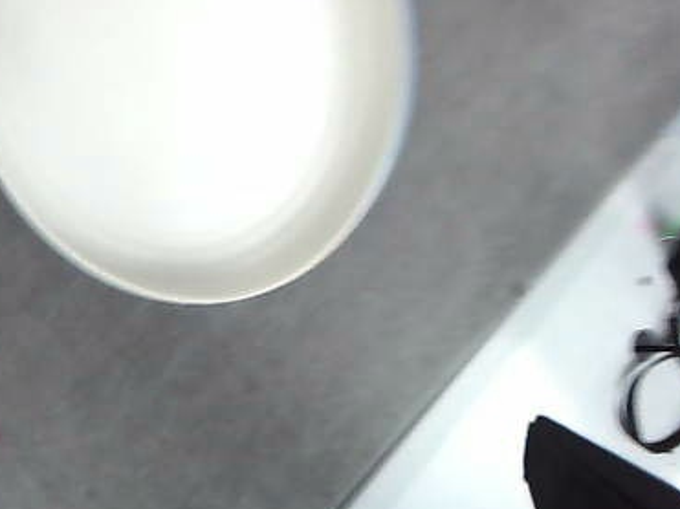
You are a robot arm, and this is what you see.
whats the distance gripper tips -> the white plate at (180, 44)
Answer in cm. A rough figure will do.
=> 26
